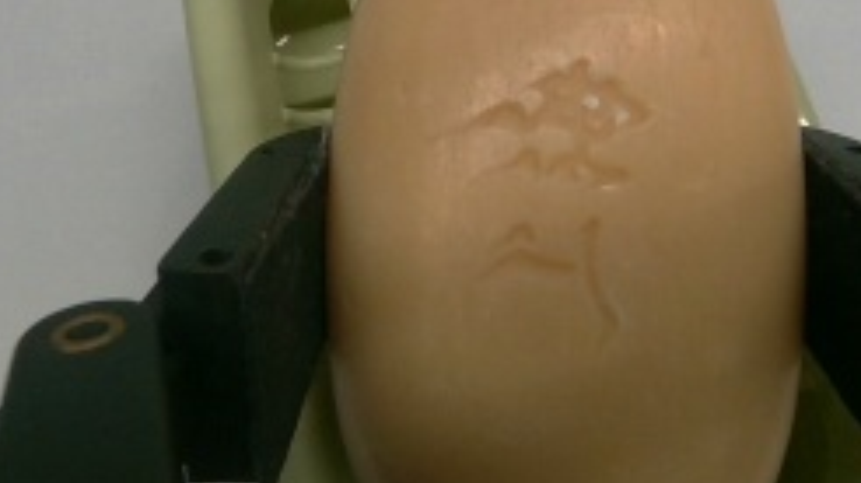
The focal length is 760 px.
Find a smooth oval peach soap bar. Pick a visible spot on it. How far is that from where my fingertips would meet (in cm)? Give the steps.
Where the fingertips would meet: at (545, 180), depth ≈ 11.2 cm
Smooth oval peach soap bar: at (565, 236), depth ≈ 7.4 cm
Forward = object depth − fingertip depth = 7.4 − 11.2 = -3.8 cm
Right of the fingertips ≈ -0.2 cm
Down from the fingertips ≈ 0.3 cm
Total distance = √(forward² + right² + down²) = √((-3.8)² + (-0.2)² + 0.3²) = 3.8 cm
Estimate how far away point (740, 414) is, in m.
0.08
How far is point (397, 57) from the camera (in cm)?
8.1
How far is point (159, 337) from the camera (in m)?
0.07
